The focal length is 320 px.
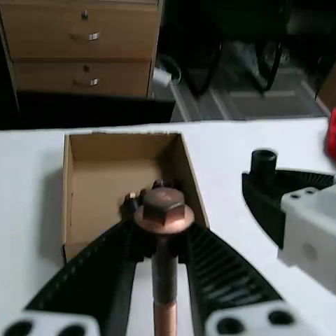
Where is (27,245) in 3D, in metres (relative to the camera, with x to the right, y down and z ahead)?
(-0.170, 0.094, 0.391)

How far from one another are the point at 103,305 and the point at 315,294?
368 mm

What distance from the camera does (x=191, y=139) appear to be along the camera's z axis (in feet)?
1.83

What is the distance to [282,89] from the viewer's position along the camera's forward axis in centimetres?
217.4

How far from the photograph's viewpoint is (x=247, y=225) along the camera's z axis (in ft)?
1.44

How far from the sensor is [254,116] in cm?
189.6

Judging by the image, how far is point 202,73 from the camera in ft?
7.03

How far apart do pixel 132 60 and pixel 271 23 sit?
0.99 m

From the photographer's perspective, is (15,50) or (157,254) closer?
(157,254)

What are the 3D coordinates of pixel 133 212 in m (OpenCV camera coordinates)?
(-0.047, 0.060, 0.430)

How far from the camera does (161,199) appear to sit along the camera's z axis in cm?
12.1

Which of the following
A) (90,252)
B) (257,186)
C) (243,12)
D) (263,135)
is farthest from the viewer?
(243,12)

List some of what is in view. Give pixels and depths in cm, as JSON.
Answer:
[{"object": "cardboard box", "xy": [94, 183], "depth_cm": 48.0}, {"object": "copper bolt", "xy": [164, 209], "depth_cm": 11.7}]

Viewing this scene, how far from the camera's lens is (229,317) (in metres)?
0.07

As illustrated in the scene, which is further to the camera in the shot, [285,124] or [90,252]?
[285,124]

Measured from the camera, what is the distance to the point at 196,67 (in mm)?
2190

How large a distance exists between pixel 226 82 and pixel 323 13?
3.348 feet

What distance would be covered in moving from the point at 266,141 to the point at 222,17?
4.753 feet
